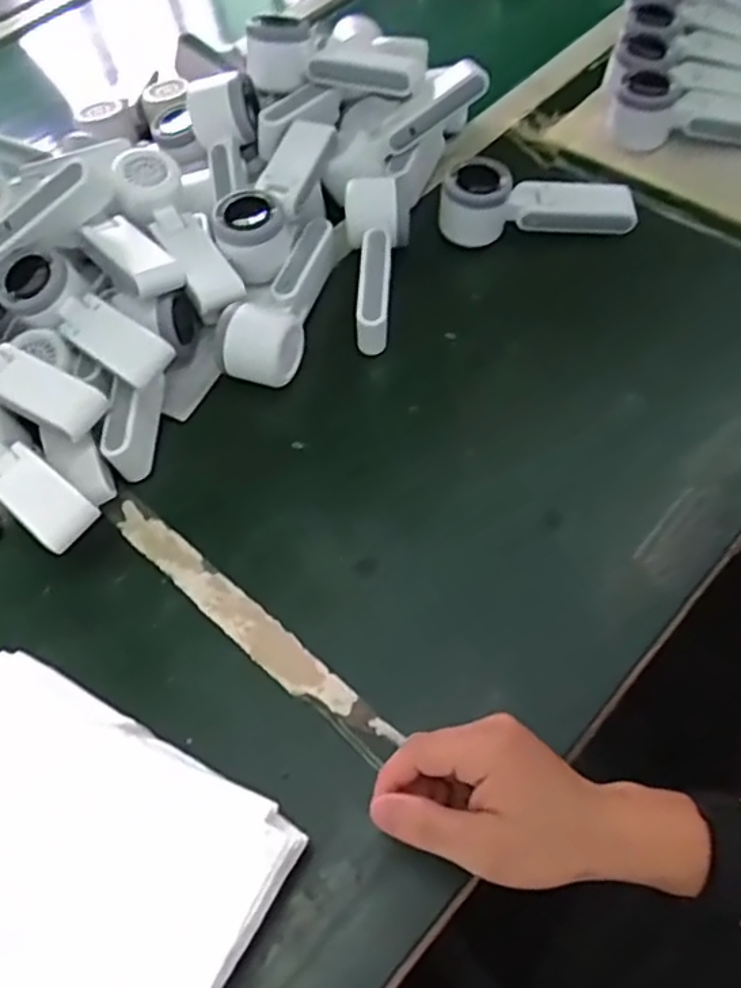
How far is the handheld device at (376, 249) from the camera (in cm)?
64.0
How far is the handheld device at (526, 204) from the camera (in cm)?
66.3
